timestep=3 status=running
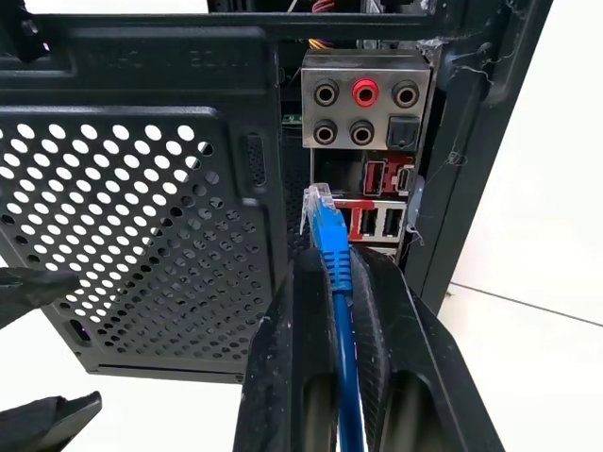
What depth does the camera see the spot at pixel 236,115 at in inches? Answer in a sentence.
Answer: From the lens, the spot at pixel 236,115 is about 4.5 inches away.
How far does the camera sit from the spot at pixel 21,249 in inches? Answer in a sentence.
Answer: The distance from the camera to the spot at pixel 21,249 is 6.1 inches.
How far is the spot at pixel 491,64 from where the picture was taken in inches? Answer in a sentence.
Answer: The spot at pixel 491,64 lies at roughly 4.0 inches from the camera.
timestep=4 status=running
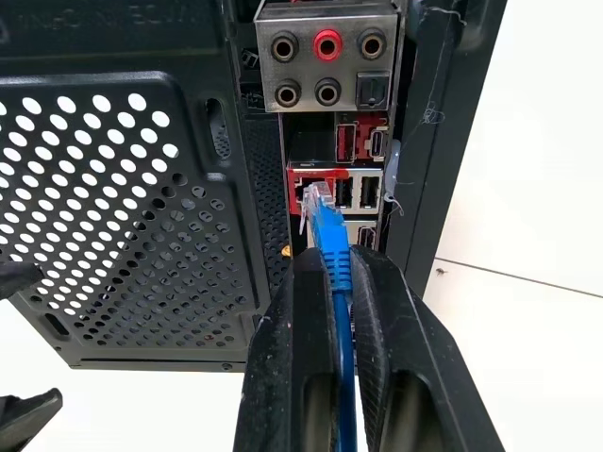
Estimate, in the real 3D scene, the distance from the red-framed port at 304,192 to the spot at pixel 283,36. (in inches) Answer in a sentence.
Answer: The actual distance between the red-framed port at 304,192 and the spot at pixel 283,36 is close to 1.9 inches.
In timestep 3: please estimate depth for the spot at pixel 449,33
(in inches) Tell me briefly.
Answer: The spot at pixel 449,33 sits 3.9 inches from the camera.
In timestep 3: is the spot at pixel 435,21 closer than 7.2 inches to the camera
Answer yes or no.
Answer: Yes.
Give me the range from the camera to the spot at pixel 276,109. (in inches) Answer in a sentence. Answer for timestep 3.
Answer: The estimated depth of the spot at pixel 276,109 from the camera is 4.5 inches.
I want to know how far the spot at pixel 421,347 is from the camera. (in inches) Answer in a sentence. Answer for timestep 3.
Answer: Measured from the camera, the spot at pixel 421,347 is 2.4 inches away.
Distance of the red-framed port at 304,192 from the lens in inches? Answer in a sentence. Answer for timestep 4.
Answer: The range from the camera to the red-framed port at 304,192 is 5.0 inches.
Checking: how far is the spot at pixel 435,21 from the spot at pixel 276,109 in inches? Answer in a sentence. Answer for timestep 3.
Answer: The distance from the spot at pixel 435,21 to the spot at pixel 276,109 is 1.9 inches.
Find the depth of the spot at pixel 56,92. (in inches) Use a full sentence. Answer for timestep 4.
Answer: The distance between the camera and the spot at pixel 56,92 comes out to 4.1 inches.
